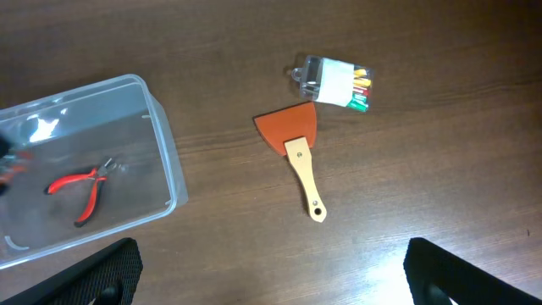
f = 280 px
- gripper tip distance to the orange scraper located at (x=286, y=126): 35 centimeters
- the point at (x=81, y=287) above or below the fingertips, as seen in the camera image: Below
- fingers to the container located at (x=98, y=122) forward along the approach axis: 34 centimeters
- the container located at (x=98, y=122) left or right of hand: Left
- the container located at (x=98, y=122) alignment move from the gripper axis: 27 centimeters left, 7 centimeters down
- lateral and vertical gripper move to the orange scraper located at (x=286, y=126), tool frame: 3 centimeters right, 7 centimeters down
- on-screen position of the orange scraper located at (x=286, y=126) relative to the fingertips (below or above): Above
